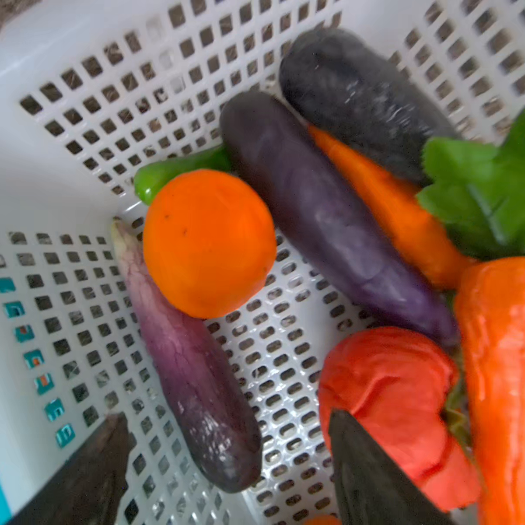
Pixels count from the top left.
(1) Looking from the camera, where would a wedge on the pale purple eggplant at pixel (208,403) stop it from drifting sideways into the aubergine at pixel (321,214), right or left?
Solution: right
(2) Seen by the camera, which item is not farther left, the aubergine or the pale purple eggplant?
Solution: the aubergine
